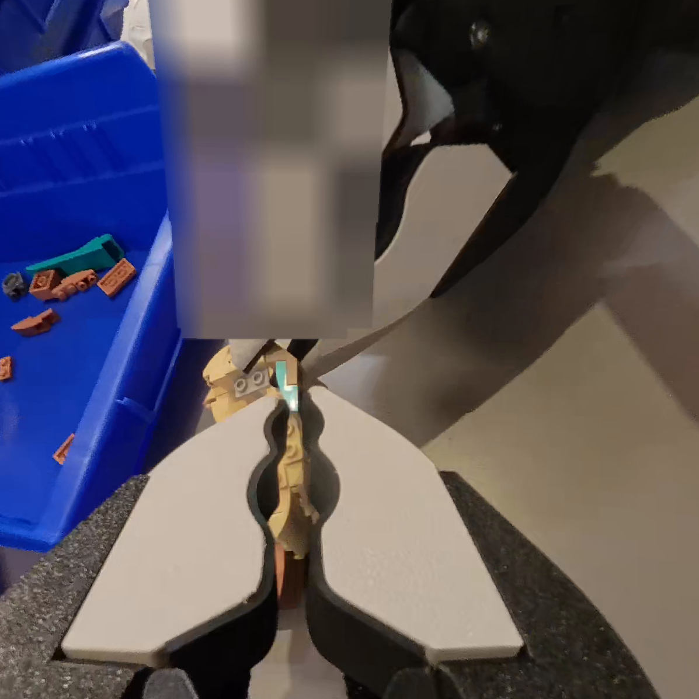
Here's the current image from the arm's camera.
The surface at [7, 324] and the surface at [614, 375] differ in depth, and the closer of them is the surface at [614, 375].
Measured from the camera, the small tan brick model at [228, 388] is 7.3 inches away.
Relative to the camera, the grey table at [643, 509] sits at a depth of 6.5 inches.
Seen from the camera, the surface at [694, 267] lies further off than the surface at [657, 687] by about 3.0 inches.
